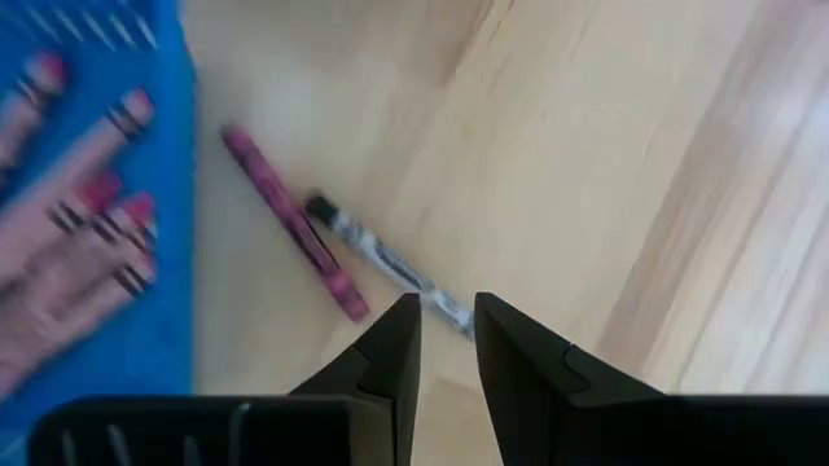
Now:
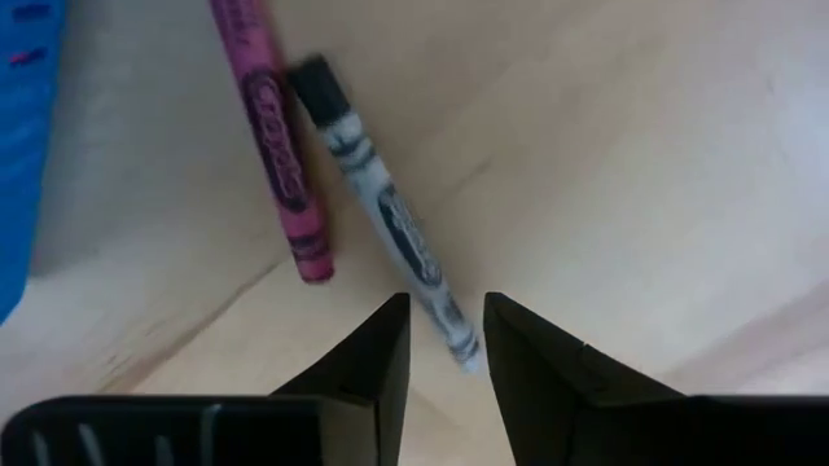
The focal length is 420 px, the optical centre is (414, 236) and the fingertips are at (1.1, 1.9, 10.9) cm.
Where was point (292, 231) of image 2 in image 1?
[333, 288]
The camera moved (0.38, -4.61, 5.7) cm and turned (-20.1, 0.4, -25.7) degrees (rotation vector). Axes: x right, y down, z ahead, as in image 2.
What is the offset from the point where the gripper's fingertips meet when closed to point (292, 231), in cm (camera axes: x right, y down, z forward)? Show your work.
Match in image 1: (333, 288)
Lens distortion: small
With the camera's turn undone = (333, 288) rotated by (20.1, -0.4, 25.7) degrees = (346, 101)
Parallax in y = 101 - 231 = -130 px
Pixels from centre = 101 - 236 = -135 px
Depth = (focal length * move down - pixels from centre * move ahead) / parallax = (420 * (-4.61) - (-135) * 5.7) / (-130) = (-1936.2 - (-769.5)) / (-130) = -1166.7 / (-130) = 9.0 cm
Right of the camera = (x - centre x) * depth / focal length = (292 - 414) * 9.0 / 420 = -2.6 cm
Down from the camera = (y - centre y) * depth / focal length = (231 - 236) * 9.0 / 420 = -0.1 cm
From the fingertips = (right, down, depth) - fingertips = (-2.6, -0.1, 9.0) - (1.1, 1.9, 10.9) = (-3.7, -2.0, -1.9) cm
Between the fingers? no
